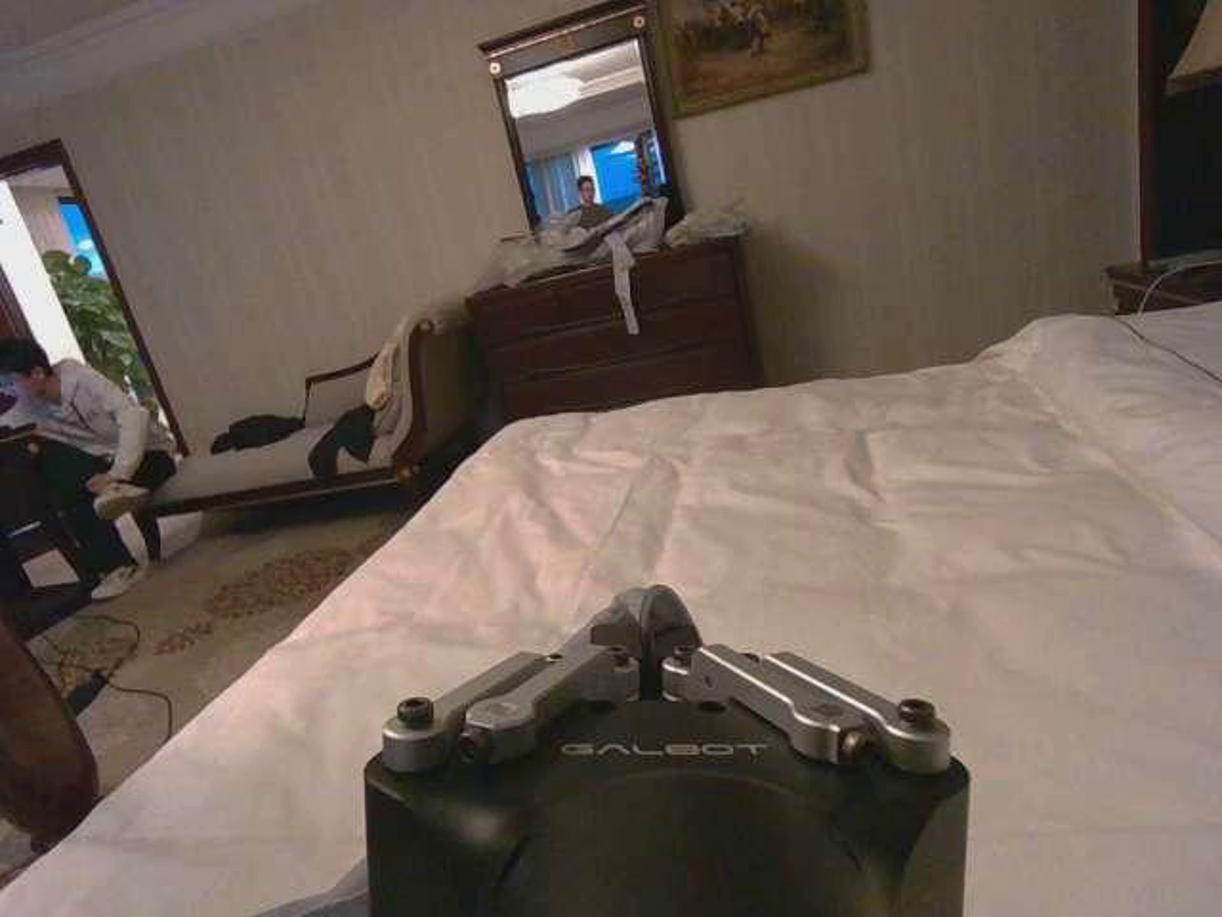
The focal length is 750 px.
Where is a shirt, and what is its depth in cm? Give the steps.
Pixel: (96, 419)
Edges: (80, 447), (110, 383)
Apparent span = sqrt((110 - 80)^2 + (447 - 383)^2) = 71 px
Actual span ≈ 33.0 cm
Distance from the camera = focal length * actual span / apparent span = 750 * 33.0 / 71 = 348.6 cm
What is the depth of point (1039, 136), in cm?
304.4
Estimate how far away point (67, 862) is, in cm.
62.6
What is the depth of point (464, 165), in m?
3.546
